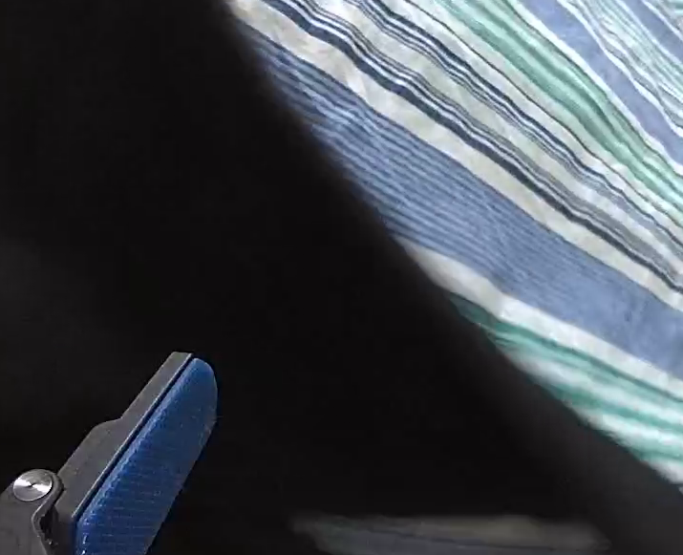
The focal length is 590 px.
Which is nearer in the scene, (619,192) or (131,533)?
(131,533)

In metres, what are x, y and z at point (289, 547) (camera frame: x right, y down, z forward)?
(-0.021, 0.091, 0.185)

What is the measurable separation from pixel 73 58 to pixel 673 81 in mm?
568

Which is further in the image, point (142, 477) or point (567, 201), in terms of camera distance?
point (567, 201)

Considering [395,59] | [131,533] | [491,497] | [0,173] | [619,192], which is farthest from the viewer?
[619,192]

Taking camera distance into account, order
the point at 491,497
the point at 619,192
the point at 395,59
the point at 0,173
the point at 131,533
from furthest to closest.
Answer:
the point at 619,192
the point at 395,59
the point at 491,497
the point at 0,173
the point at 131,533

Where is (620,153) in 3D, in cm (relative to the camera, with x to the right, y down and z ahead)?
(20.6, -9.0, 39.9)

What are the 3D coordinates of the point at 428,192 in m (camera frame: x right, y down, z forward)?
(0.041, -0.040, 0.278)

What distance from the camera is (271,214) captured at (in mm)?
219

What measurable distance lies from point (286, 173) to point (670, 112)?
44.0cm

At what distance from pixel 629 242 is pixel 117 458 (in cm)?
36.3

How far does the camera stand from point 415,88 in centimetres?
28.7

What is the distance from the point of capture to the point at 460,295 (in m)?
0.270

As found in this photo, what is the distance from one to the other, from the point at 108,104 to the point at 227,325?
0.292 ft

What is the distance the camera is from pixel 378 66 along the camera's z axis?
0.278 m

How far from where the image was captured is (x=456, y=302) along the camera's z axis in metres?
0.268

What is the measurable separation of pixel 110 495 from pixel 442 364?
0.555ft

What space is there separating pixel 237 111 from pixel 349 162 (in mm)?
58

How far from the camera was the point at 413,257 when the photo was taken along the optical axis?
259 mm

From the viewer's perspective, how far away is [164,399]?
108 mm

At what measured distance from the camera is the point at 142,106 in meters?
0.203

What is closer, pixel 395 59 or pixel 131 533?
pixel 131 533

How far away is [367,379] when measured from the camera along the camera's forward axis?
0.718 ft
